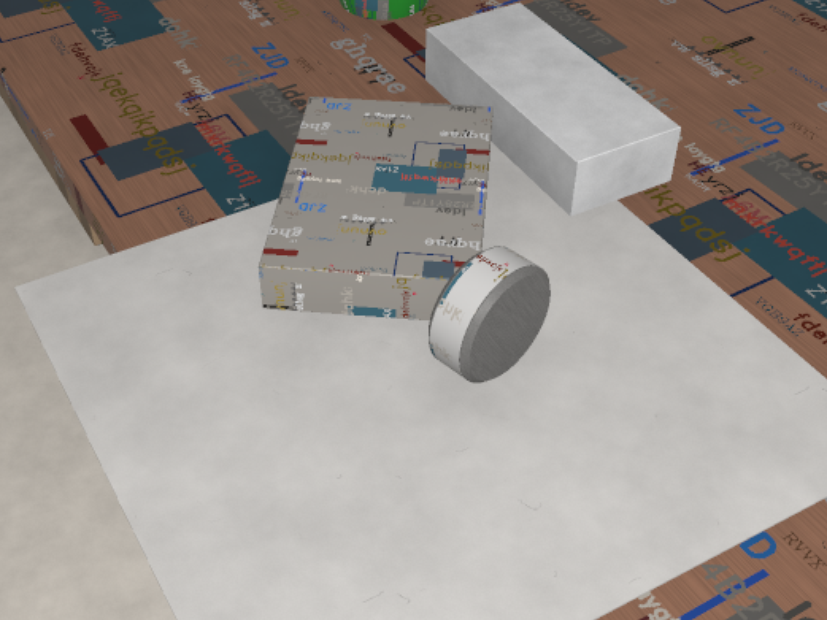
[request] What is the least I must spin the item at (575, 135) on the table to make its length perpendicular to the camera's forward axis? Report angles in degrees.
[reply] 61
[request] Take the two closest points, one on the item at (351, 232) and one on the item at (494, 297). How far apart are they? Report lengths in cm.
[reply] 1.2
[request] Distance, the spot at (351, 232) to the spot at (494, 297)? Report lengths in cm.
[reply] 14.8
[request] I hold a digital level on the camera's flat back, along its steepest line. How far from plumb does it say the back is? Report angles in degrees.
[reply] 43
